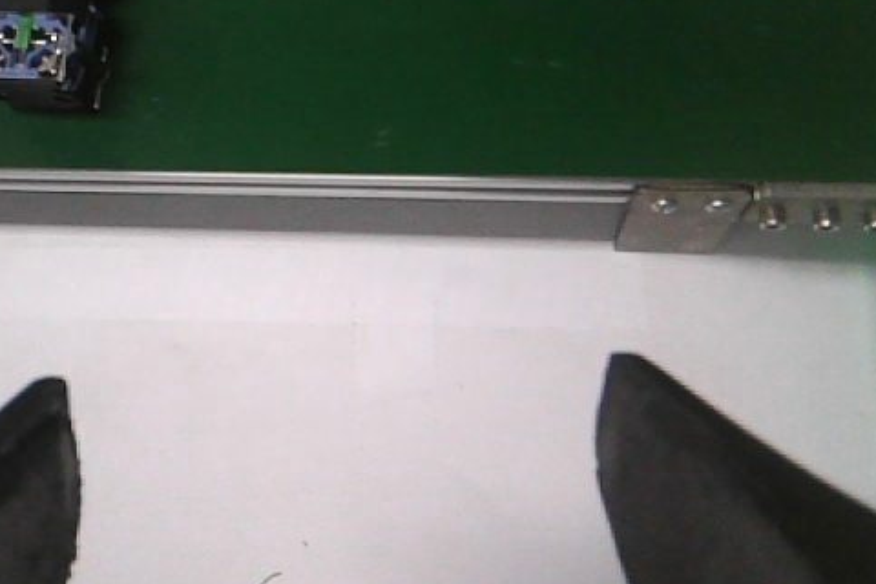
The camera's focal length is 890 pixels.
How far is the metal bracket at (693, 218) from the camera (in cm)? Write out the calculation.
Real span ≈ 3.5 cm
Opposite edges: (625, 216), (740, 220)
Apparent span = √((740 − 625)² + (220 − 216)²) = 115 px
Distance from the camera = focal length × real span ÷ apparent span = 890 × 3.5 ÷ 115 = 27.1 cm
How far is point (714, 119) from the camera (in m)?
0.269
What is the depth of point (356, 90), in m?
0.293
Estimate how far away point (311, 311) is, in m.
0.345
